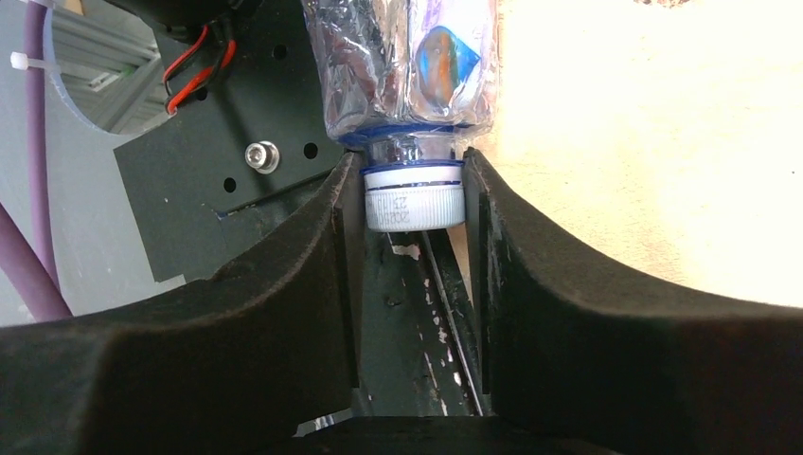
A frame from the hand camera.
(1) what is distance of the silver screw at <258, 156> to the camera
No need to be exact.
Solution: around 174mm
(2) the silver screw at <258, 156> how wide
No need to be exact.
Solution: around 15mm
